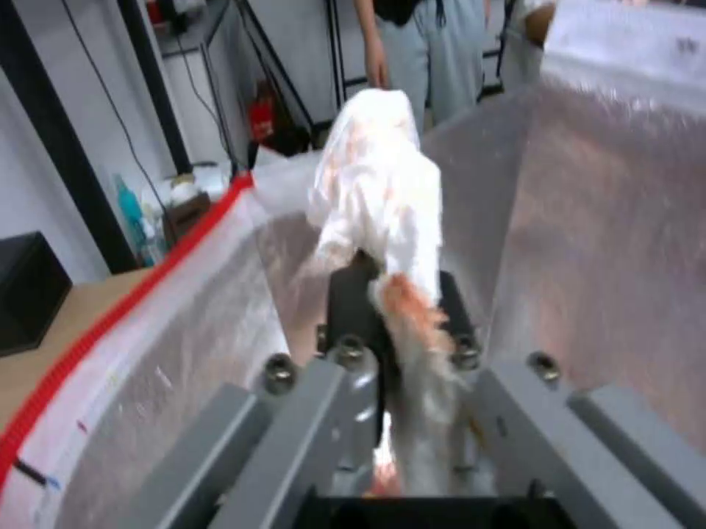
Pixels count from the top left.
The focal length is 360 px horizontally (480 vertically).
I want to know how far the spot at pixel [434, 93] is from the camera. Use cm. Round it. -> 138 cm.
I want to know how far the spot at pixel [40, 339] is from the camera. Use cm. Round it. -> 57 cm.
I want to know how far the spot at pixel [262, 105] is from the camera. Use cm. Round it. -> 244 cm.
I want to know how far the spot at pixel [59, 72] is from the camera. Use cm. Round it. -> 77 cm.
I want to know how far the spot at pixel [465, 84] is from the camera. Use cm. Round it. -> 135 cm.
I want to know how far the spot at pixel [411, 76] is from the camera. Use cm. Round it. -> 131 cm.
